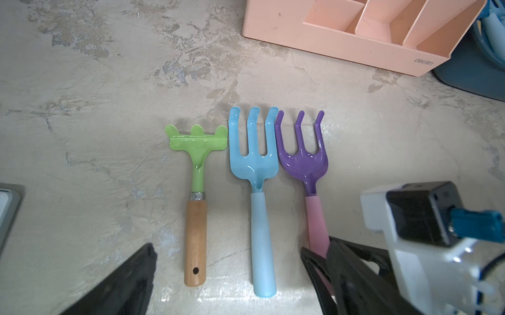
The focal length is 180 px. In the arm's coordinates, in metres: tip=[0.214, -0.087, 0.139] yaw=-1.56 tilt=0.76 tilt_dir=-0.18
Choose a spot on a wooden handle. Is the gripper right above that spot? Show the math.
Wooden handle: at (197, 206)
Going straight down, the gripper lands at: (227, 227)
Error right in the picture: about -0.035 m
Error up in the picture: about 0.023 m
Picture right, in the arm's axes = (cos(yaw), sin(yaw)) = (cos(-1.56), sin(-1.56)) = (0.011, -1.000)
Picture up, in the arm's axes = (-sin(yaw), cos(yaw)) = (1.000, 0.011)
Move = error right * picture right + error up * picture up = -0.035 * (0.011, -1.000) + 0.023 * (1.000, 0.011) = (0.023, 0.035) m
Goal = tip + move = (0.214, -0.087) + (0.023, 0.035) = (0.237, -0.052) m
Length of the move = sqrt(0.023^2 + 0.035^2) = 0.042 m
Lined up (within 0.02 m)? 0.042 >= 0.02, so no
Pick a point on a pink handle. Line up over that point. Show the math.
Pink handle: at (318, 231)
Going straight down, the gripper lands at: (227, 227)
Error right in the picture: about 0.106 m
Error up in the picture: about -0.005 m
Picture right, in the arm's axes = (cos(yaw), sin(yaw)) = (cos(-1.56), sin(-1.56)) = (0.011, -1.000)
Picture up, in the arm's axes = (-sin(yaw), cos(yaw)) = (1.000, 0.011)
Move = error right * picture right + error up * picture up = 0.106 * (0.011, -1.000) + (-0.005) * (1.000, 0.011) = (-0.004, -0.106) m
Goal = tip + move = (0.214, -0.087) + (-0.004, -0.106) = (0.210, -0.193) m
Length of the move = sqrt((-0.004)^2 + (-0.106)^2) = 0.106 m
Lined up already (within 0.02 m)? 0.106 >= 0.02, so no
